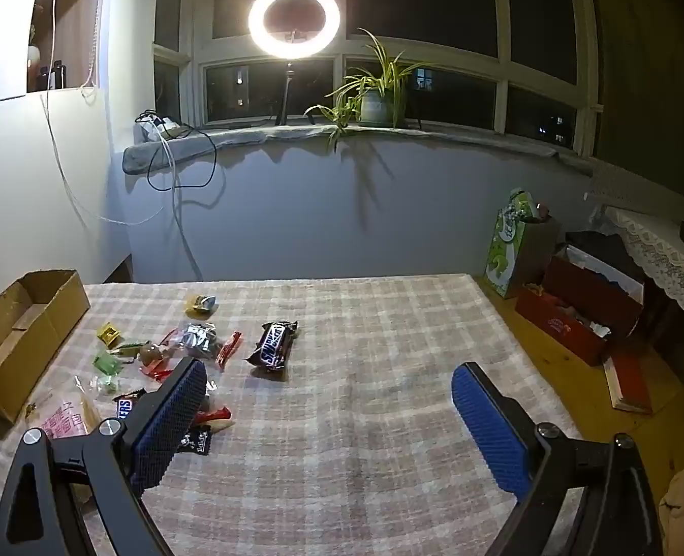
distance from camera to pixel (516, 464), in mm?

The camera is 61 mm from pixel (516, 464).

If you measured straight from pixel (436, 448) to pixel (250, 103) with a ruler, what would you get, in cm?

Around 156.7 cm, point to point.

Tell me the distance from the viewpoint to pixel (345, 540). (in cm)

Looks like 15.8 cm.

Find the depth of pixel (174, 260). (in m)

The depth is 0.836 m.

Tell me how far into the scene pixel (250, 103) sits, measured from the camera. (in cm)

I'd estimate 131.6 cm.

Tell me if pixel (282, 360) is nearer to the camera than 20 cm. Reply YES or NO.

NO

